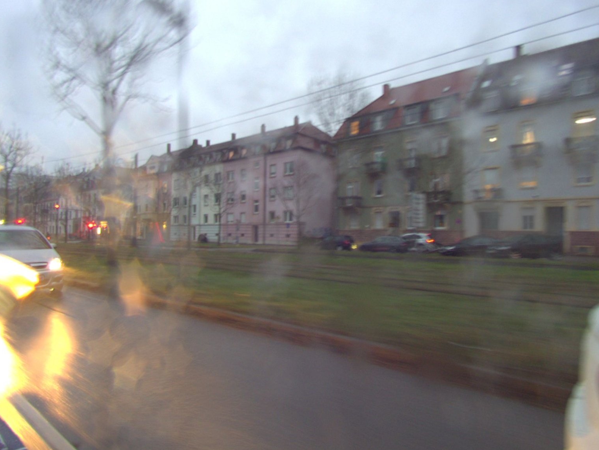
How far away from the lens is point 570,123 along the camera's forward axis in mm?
30843

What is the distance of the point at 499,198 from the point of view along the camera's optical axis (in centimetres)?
3396

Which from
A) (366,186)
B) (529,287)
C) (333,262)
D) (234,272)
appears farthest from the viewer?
(366,186)

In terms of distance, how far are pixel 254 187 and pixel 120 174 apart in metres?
19.7

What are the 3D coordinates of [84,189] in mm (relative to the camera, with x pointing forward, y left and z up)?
(47535, 26308, 4205)

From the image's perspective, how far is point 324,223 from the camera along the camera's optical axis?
2102 inches

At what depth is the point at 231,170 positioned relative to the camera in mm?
58404

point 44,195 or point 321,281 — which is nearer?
point 321,281

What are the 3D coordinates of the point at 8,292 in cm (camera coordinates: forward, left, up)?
(893, 668, -150)

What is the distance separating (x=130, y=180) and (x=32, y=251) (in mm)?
31123

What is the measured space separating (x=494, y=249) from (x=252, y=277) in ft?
59.8

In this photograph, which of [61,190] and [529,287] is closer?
[529,287]

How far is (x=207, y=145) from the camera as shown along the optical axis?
7075 centimetres

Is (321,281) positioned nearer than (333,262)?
Yes

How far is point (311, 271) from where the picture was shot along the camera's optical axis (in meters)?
13.7

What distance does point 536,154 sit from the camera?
31432 mm

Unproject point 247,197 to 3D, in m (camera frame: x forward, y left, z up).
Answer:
(55.94, 7.43, 3.84)

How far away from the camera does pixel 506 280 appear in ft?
36.3

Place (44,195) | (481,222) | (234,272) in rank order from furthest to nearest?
(44,195) → (481,222) → (234,272)

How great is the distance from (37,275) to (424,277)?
10.5 meters

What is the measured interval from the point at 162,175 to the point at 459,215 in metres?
53.1

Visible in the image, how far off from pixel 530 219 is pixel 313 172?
1047 inches

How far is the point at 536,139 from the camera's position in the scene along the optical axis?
3234 centimetres
